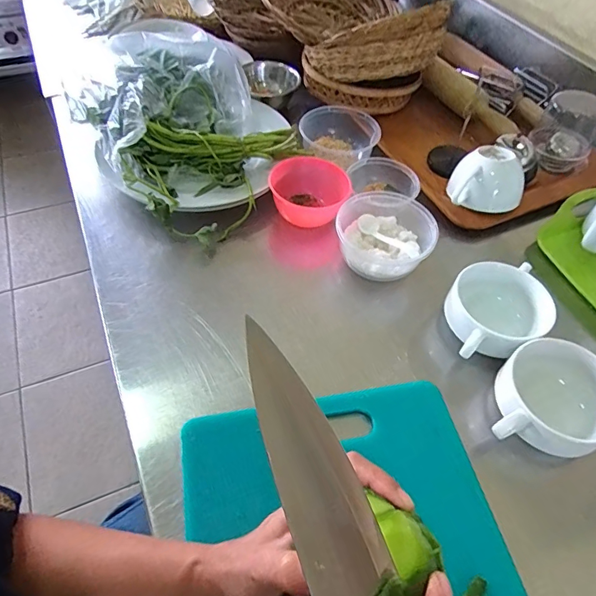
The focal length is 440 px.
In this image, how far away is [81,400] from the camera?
129.0 cm

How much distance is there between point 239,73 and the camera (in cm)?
64.9

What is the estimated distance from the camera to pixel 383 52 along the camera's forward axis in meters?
0.638

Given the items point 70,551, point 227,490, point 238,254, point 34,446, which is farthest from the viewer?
point 34,446

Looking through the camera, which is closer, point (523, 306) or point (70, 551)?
point (70, 551)

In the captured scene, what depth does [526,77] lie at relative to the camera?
0.766 m

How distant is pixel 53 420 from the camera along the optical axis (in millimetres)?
1247

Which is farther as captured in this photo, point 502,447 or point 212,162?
point 212,162

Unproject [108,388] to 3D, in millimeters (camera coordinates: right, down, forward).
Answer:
(-567, 270, 1311)

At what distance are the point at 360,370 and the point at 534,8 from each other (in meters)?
0.728

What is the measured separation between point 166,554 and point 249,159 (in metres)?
0.483

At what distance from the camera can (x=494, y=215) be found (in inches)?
23.34

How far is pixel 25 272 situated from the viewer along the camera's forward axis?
158.3cm

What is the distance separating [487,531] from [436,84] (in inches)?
25.91

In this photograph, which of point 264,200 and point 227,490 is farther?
point 264,200

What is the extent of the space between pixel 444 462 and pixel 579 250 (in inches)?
13.90

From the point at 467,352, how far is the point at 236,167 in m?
0.365

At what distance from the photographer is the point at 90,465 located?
1165 mm

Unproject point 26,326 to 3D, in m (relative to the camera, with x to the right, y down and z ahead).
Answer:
(-0.904, 0.095, 1.456)

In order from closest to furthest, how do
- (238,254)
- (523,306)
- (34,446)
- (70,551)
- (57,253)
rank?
(70,551) → (523,306) → (238,254) → (34,446) → (57,253)

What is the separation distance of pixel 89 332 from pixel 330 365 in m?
1.140

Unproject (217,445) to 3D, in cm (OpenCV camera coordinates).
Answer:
(-7.4, 13.4, 40.1)

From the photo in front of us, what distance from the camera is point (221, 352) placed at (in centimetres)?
48.9
